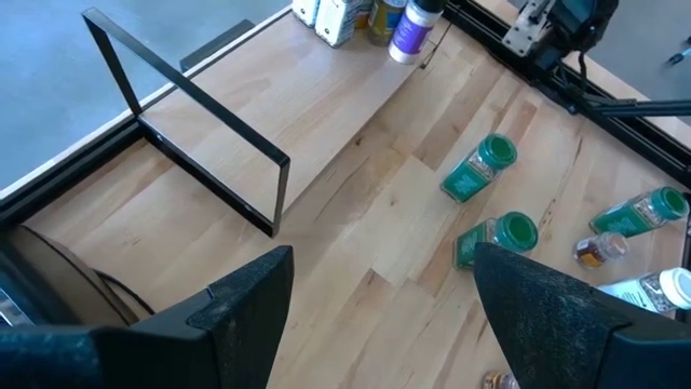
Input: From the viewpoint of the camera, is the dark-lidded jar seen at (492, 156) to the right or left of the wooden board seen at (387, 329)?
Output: Right.
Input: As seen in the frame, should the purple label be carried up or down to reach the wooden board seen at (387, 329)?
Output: Down.
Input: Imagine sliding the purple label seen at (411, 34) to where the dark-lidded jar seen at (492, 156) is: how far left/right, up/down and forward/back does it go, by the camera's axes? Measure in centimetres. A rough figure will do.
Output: Right by 8 cm, down by 18 cm and back by 7 cm.
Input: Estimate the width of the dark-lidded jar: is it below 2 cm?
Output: No.
